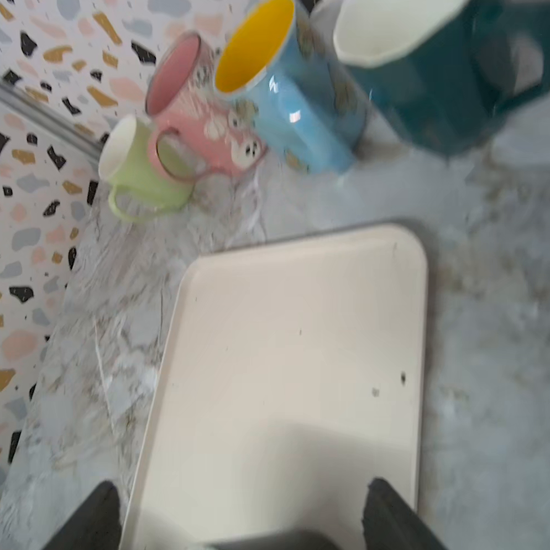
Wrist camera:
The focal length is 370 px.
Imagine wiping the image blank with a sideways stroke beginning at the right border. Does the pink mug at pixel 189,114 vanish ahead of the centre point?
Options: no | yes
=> no
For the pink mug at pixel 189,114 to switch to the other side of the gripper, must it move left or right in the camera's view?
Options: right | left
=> right
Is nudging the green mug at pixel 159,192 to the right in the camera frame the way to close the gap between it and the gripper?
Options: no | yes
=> yes
